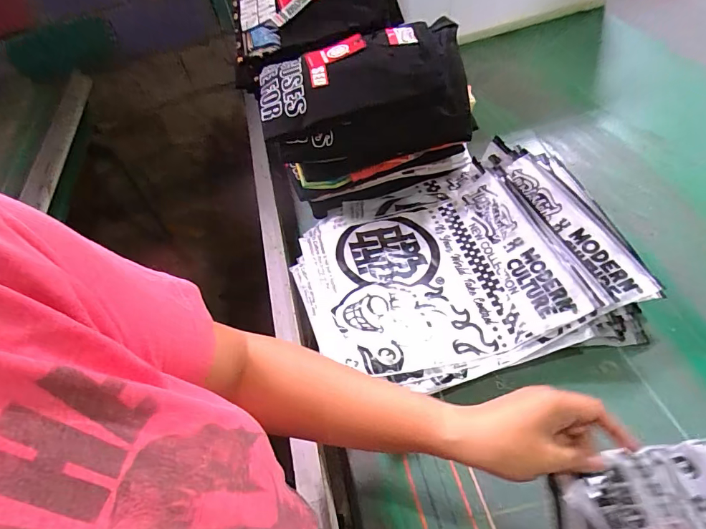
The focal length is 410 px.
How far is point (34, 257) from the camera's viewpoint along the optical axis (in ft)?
0.600

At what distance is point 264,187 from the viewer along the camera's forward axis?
0.830m

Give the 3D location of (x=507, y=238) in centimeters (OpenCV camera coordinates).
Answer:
(20.8, -3.6, 55.7)

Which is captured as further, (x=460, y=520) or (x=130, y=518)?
(x=460, y=520)

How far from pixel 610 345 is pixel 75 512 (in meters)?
0.530

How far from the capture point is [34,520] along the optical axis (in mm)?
153

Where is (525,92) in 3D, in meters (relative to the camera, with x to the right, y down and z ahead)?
(0.381, -0.382, 0.921)

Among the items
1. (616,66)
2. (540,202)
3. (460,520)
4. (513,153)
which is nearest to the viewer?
(460,520)

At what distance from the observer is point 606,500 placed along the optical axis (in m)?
0.308

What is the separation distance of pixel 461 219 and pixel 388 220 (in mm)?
109

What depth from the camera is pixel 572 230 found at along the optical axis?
531mm

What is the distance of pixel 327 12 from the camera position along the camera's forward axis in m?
0.700

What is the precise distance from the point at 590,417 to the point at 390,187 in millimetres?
451

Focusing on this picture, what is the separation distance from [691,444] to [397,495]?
0.928 feet

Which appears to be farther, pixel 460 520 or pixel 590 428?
pixel 460 520

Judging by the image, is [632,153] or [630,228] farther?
[632,153]

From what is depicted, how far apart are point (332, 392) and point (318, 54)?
531 mm

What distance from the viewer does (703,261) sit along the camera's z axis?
54.7 centimetres

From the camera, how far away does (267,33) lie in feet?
2.329

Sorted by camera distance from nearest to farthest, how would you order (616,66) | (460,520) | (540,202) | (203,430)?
1. (203,430)
2. (460,520)
3. (540,202)
4. (616,66)

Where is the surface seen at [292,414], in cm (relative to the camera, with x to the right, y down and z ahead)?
(-5.2, 12.9, 34.8)

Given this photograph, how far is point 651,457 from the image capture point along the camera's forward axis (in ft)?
1.189

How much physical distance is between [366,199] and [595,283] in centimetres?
34.7
